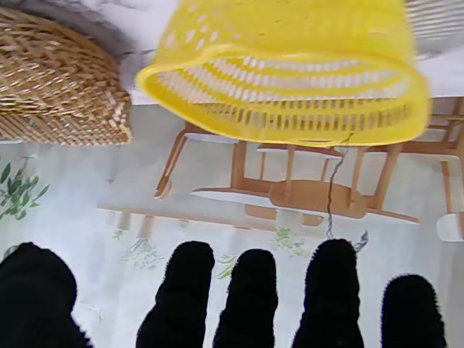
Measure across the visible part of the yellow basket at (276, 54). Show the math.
Physical span ≈ 12.5 cm
Edges: (156, 52), (414, 52)
Span in pixels = 414 - 156 = 258 px
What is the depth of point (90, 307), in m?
0.824
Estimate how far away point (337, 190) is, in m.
0.712
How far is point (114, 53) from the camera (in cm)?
36.3
